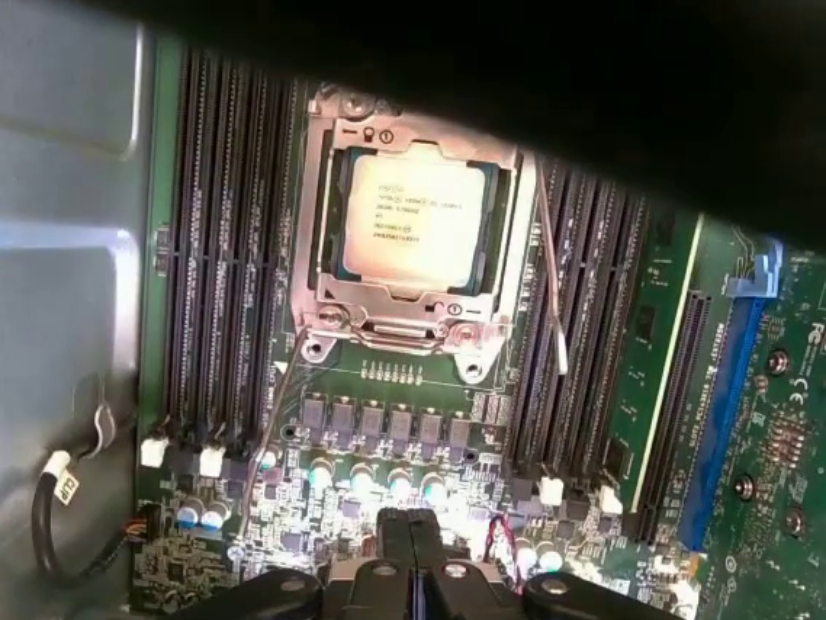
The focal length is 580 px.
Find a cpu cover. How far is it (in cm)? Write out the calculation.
Pixel: (401, 327)
Opposite edges: (300, 222), (528, 253)
Span in pixels = sqrt((528 - 300)**2 + (253 - 222)**2) = 230 px
Physical span ~ 7.7 cm
Depth = focal length * physical span / span in pixels = 580 * 7.7 / 230 = 19.4 cm
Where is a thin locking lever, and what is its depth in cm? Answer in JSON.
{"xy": [550, 283], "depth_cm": 19.2}
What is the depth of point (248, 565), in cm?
22.0
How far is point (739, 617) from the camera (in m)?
0.18
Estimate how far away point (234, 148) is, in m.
0.19
